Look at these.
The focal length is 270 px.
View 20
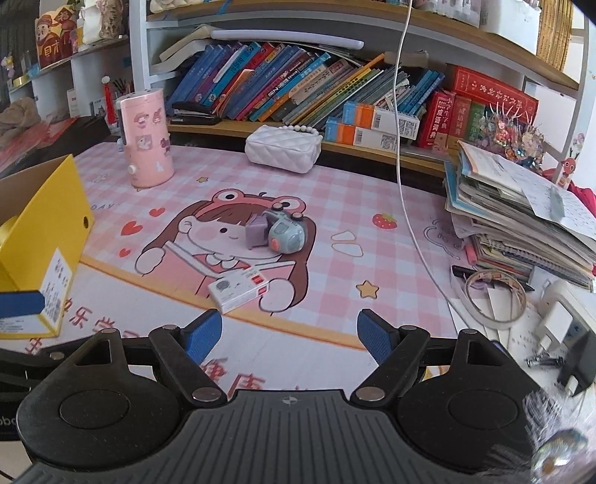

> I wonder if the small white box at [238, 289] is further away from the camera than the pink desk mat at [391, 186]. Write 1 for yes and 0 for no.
0
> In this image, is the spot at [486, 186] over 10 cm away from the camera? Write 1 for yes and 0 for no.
1
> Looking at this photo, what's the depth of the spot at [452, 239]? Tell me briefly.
36.6 cm.
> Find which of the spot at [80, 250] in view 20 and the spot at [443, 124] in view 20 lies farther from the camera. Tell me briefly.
The spot at [443, 124] in view 20 is further.
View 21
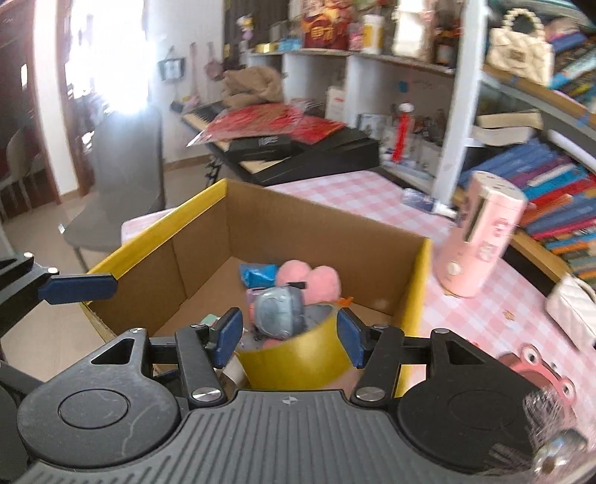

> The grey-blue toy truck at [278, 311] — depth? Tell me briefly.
About 18.9 cm from the camera.
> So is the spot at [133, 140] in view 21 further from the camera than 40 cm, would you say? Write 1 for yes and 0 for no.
1
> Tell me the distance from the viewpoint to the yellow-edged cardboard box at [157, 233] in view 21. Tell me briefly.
Maybe 24.1 cm.
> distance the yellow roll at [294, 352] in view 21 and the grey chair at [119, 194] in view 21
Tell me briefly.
Around 130.2 cm.
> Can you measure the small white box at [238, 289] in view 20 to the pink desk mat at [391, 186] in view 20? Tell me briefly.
My estimate is 34.8 cm.
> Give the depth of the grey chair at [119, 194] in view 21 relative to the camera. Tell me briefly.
The camera is 114.3 cm from the grey chair at [119, 194] in view 21.
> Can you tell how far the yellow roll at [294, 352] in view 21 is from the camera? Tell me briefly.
17.3 cm, roughly.
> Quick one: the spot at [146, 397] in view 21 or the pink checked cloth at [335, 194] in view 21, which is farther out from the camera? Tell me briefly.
That would be the pink checked cloth at [335, 194] in view 21.
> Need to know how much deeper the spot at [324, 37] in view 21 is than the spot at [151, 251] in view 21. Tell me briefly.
Approximately 47.5 cm.
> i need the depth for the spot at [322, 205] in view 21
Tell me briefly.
27.9 cm, roughly.
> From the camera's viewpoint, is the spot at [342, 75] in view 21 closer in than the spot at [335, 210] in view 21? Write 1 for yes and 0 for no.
0
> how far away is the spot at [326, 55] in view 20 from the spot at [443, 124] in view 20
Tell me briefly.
Straight line: 27.9 cm.
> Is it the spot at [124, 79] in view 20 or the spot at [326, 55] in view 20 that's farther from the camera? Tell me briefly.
I think the spot at [124, 79] in view 20.
